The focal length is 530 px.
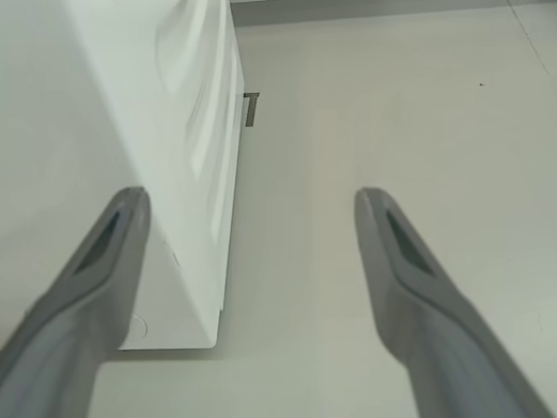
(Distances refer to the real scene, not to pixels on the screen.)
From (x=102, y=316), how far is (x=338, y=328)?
0.511 metres

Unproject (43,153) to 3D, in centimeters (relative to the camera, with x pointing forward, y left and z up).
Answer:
(31.9, 15.3, 3.7)

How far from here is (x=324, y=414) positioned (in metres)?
0.513

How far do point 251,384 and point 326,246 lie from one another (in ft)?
0.636

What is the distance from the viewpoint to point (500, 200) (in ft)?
2.209

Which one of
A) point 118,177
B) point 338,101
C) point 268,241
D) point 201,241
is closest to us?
point 118,177

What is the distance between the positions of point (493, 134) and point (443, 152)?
7.9 cm

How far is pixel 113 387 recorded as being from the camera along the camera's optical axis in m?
0.541

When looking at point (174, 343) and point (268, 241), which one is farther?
point (268, 241)

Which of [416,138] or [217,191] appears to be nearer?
[217,191]

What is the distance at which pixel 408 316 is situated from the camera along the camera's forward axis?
8.8 centimetres

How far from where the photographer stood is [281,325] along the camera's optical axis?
22.82 inches

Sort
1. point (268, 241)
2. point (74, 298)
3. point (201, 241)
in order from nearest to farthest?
point (74, 298)
point (201, 241)
point (268, 241)

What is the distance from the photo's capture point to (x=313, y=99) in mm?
840

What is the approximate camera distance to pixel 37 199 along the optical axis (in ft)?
1.157

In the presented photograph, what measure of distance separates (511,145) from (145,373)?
0.557 meters

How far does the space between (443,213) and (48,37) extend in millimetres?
526

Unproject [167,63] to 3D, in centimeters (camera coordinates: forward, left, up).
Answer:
(41.1, 9.3, 11.9)

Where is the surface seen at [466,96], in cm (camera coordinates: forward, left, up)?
(80.9, -27.7, 17.2)

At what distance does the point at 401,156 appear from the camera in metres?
0.739

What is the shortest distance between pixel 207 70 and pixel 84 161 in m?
0.289

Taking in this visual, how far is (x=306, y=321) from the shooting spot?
0.582m
